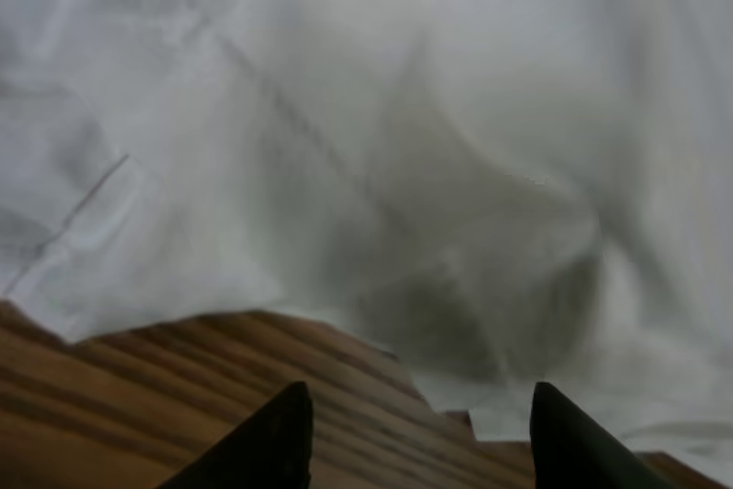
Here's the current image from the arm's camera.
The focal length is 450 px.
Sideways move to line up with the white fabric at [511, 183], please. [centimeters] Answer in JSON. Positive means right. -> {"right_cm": 2.0}
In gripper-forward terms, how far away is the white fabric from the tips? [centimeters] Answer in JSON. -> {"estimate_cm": 2.7}
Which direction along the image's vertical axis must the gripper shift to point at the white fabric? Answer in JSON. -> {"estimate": "up"}
